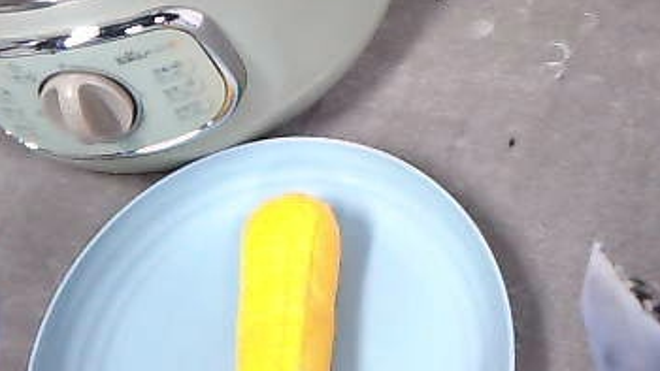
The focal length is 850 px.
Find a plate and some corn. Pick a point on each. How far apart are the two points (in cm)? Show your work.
Plate: pixel (134, 354), depth ≈ 37.1 cm
Corn: pixel (293, 241), depth ≈ 34.2 cm
Gap across the image ≈ 8.7 cm
Depth gap = 37.1 − 34.2 = 2.9 cm
Distance = √(gap across the image² + depth gap²) = √(8.7² + 2.9²) = 9.2 cm
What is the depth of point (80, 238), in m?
0.426
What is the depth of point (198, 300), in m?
0.379
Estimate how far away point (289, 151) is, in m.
0.394
